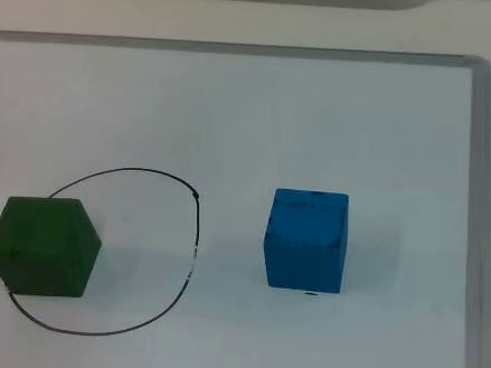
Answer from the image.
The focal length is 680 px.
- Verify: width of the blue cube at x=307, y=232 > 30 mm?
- Yes
